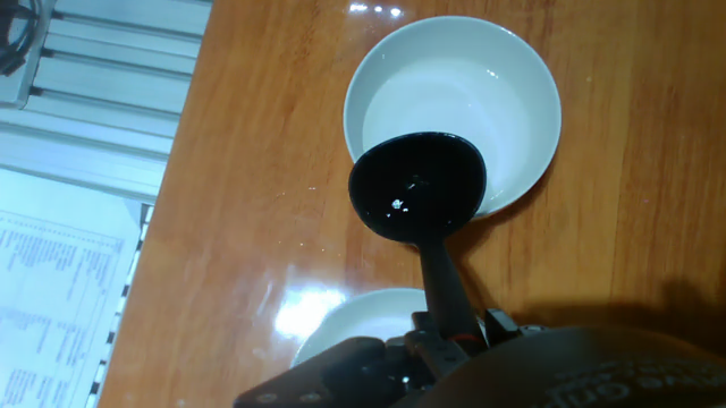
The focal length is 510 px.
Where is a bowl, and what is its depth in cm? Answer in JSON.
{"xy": [452, 78], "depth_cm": 49.7}
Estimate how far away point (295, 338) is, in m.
0.47
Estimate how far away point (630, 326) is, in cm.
46.3
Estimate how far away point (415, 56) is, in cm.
48.2
